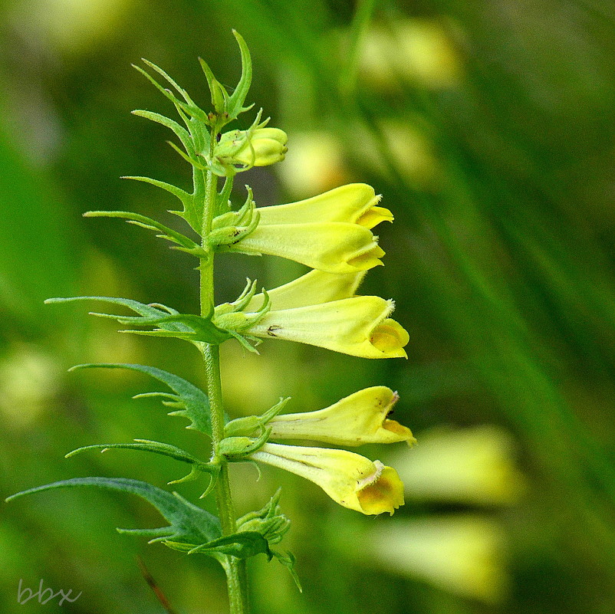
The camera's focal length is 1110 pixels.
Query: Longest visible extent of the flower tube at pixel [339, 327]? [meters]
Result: 0.016 m
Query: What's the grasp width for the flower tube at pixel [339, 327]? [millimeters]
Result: 4 mm
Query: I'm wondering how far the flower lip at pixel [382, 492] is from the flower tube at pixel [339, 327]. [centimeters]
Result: 1.5 cm
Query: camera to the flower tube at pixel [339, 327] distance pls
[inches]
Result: 3.8 in
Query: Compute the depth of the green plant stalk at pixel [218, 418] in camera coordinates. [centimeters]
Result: 8.9 cm
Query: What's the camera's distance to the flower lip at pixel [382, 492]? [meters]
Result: 0.093 m
